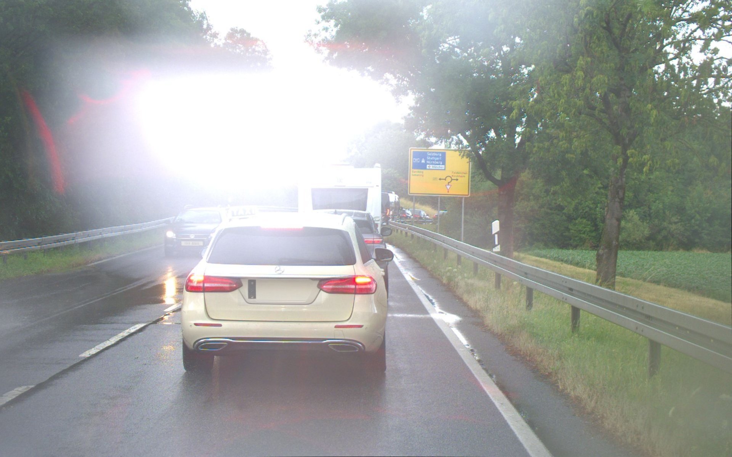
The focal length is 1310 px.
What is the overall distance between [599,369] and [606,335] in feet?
11.2

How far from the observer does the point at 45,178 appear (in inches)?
1492

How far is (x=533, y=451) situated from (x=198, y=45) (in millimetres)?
48906

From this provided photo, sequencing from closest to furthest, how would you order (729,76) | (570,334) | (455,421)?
1. (455,421)
2. (570,334)
3. (729,76)

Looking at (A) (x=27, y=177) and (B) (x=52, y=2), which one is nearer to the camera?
(B) (x=52, y=2)

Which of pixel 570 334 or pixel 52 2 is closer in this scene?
pixel 570 334

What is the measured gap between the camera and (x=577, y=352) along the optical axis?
42.5 ft

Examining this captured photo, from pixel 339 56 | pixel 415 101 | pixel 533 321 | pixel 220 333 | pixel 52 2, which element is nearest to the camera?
pixel 220 333

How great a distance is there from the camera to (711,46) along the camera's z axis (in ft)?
94.1

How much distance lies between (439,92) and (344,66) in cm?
435

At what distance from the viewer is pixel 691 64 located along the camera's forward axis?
29.5 metres

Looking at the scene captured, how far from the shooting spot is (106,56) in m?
38.7

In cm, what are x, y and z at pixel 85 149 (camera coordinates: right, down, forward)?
(-977, -258, 4584)

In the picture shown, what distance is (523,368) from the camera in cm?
1277

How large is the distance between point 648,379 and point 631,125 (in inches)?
725

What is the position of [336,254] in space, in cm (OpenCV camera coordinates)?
(-22, 25, 1087)

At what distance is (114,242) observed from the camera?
41.8 m

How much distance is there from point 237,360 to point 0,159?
90.9 ft

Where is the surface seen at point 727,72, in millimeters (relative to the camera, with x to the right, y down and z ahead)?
(8152, -3362, 29207)

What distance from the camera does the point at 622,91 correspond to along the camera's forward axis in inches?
1162

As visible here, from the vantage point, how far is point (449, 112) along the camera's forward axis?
4334 centimetres

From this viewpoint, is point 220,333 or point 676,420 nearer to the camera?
point 676,420

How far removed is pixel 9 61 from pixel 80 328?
2126cm
